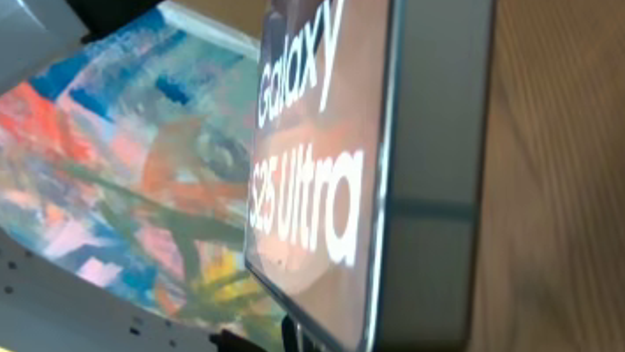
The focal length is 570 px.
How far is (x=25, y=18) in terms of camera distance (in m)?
0.28

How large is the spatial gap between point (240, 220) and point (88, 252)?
392 millimetres

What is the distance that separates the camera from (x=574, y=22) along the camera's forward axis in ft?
1.47

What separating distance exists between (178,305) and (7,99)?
63.8cm

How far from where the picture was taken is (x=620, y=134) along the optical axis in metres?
0.36

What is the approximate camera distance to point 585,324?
325mm

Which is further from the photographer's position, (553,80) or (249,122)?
(249,122)

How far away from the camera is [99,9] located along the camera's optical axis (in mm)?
278

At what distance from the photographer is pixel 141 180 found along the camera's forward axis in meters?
1.10

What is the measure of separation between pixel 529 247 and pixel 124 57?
73.2 cm

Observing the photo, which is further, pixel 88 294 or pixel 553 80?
pixel 553 80

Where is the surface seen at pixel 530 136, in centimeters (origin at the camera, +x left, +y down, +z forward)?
(-16.7, -3.0, 44.6)

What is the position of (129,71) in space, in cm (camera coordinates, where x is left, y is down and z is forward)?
(30.0, -17.1, 93.4)

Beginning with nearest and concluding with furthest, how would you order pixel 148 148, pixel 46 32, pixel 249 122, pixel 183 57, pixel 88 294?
pixel 46 32
pixel 88 294
pixel 183 57
pixel 249 122
pixel 148 148

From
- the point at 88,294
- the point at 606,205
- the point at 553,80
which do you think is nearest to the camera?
the point at 606,205

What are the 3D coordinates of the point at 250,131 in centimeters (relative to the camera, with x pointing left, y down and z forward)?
(10.6, -7.6, 98.3)

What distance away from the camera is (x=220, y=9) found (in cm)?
84.8

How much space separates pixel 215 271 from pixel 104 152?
387mm

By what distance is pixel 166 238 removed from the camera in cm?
121.6

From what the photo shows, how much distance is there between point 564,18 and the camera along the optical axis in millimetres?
466

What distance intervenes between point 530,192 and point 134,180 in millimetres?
845

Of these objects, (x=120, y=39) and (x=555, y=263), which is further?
(x=120, y=39)

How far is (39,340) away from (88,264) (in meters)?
0.99
